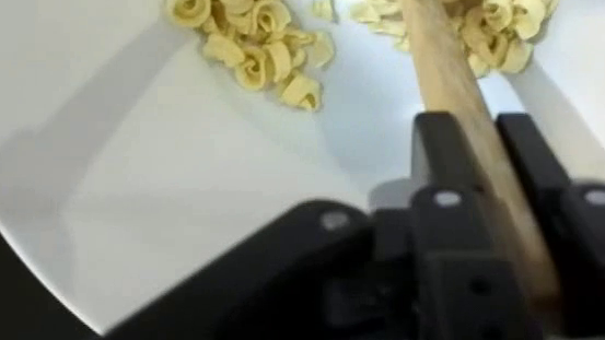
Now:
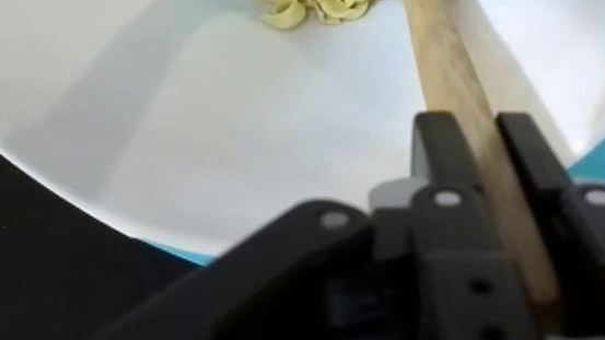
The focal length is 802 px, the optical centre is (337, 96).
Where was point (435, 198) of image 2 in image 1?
on the gripper
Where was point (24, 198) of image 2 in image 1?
hidden
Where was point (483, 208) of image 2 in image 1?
on the gripper
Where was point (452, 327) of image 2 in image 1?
on the gripper
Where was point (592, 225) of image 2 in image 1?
on the gripper
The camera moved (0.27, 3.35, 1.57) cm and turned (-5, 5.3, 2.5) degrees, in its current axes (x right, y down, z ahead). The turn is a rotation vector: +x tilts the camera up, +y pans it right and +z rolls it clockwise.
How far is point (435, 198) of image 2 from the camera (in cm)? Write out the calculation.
Same point in image 1: it moves with the camera, so can't triangulate
Estimated depth ≈ 12.9 cm
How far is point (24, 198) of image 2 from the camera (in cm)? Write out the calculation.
Same point in image 1: hidden, so can't triangulate
Estimated depth ≈ 44.3 cm
